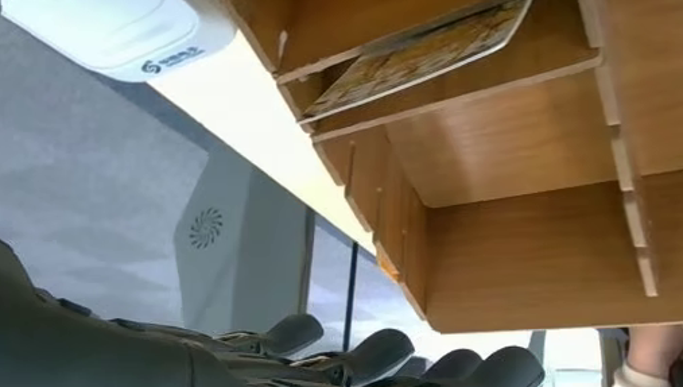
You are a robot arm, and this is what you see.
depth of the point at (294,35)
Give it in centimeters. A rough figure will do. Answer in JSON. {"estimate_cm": 19}
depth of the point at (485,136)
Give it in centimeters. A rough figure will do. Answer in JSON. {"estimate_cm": 24}
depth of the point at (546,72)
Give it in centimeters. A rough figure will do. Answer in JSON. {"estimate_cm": 16}
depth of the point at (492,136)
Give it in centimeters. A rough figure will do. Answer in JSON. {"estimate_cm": 24}
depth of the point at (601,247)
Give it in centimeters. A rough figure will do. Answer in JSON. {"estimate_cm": 23}
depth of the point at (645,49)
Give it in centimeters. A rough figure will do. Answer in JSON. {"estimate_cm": 20}
